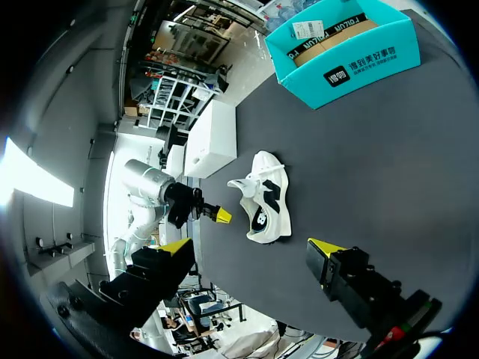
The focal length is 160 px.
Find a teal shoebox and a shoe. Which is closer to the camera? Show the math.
Teal shoebox: pixel (348, 66), depth ≈ 22.7 cm
Shoe: pixel (263, 187), depth ≈ 43.8 cm
Depths: 22.7 < 43.8
Closer: teal shoebox
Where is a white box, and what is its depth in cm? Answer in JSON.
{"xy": [212, 137], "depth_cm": 63.4}
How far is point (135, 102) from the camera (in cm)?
317.4
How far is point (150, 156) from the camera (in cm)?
412.7
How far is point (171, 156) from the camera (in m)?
1.58
